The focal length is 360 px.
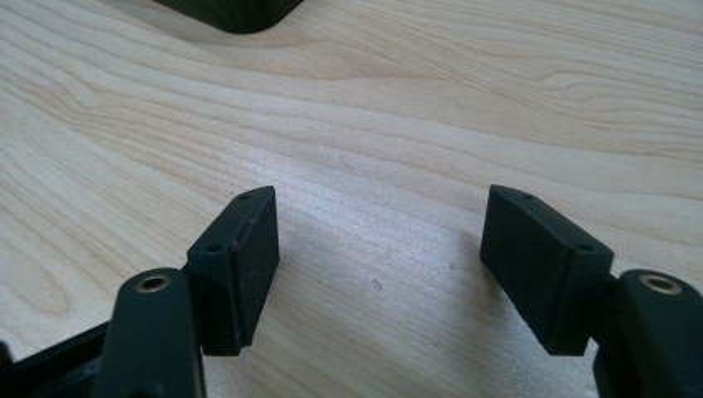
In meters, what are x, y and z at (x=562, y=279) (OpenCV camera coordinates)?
(0.038, 0.014, 0.064)

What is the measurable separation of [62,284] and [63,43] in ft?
0.377

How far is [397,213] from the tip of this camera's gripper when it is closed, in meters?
0.006

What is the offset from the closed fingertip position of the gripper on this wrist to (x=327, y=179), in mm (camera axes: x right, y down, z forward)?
(-17, -13, 7)

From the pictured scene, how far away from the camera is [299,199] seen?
0.383 feet

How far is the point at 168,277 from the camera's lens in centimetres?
6.1

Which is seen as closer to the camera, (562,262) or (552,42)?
(562,262)

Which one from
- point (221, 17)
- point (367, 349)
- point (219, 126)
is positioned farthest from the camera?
point (221, 17)

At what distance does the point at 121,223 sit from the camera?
0.114 meters

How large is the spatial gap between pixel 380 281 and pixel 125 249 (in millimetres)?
78

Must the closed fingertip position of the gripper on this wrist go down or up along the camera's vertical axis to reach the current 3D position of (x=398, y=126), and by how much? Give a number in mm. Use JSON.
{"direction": "up", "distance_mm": 32}

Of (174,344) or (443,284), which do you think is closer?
(174,344)

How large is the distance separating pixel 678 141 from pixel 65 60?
0.785 ft

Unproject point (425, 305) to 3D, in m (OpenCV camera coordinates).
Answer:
(0.021, 0.030, 0.099)

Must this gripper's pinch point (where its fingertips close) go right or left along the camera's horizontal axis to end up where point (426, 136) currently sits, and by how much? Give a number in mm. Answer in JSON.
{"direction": "right", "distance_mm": 18}

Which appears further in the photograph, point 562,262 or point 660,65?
point 660,65

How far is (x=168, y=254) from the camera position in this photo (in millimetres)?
109

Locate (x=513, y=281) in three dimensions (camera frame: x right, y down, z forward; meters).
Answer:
(0.036, 0.018, 0.079)

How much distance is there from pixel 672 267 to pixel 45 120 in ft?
0.710

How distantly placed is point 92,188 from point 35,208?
18 millimetres

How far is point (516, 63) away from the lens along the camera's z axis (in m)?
0.144

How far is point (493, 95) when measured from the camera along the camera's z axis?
0.136 meters

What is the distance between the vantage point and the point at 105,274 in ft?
0.348

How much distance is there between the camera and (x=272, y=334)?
9.7 centimetres

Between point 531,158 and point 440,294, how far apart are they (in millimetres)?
58

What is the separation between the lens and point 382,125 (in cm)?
13.0

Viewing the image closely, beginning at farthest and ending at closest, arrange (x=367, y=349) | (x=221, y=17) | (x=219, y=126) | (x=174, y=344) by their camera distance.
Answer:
(x=221, y=17)
(x=219, y=126)
(x=367, y=349)
(x=174, y=344)
